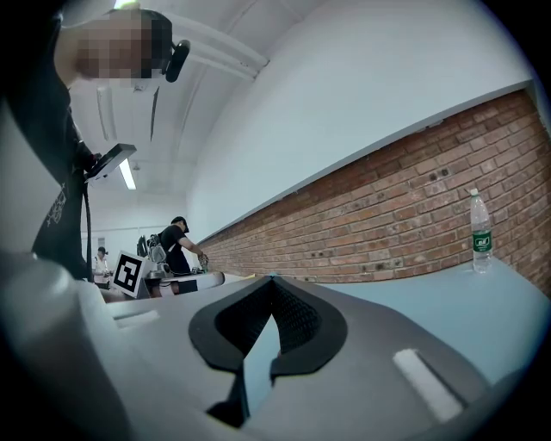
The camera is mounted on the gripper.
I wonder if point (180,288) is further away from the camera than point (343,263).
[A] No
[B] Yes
A
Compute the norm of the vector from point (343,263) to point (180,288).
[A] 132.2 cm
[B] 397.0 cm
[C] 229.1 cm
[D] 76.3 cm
D
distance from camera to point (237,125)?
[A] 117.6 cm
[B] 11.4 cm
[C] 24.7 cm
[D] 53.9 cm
A
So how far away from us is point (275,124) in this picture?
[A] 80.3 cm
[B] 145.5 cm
A
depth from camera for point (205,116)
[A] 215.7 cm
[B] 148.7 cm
B
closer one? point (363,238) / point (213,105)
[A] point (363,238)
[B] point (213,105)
A
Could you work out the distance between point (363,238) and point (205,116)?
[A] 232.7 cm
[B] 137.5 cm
A
